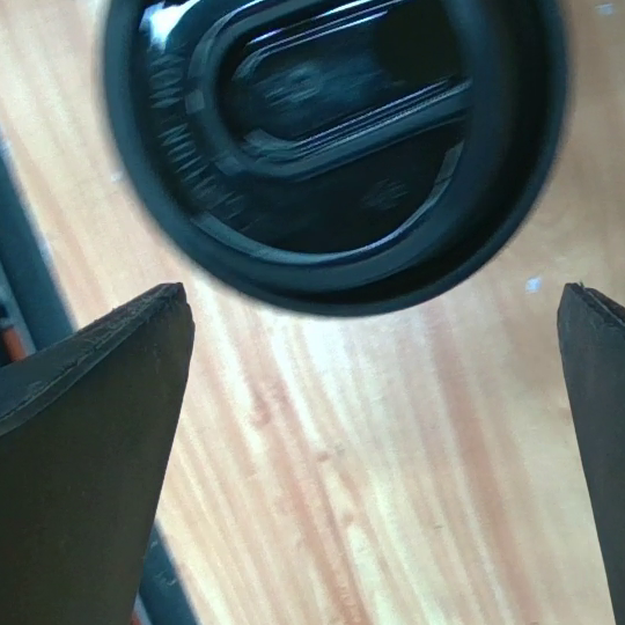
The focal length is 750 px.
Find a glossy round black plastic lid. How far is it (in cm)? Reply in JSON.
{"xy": [335, 56], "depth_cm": 12.2}
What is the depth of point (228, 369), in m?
0.258
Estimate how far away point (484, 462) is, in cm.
24.4
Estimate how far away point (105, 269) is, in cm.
26.1
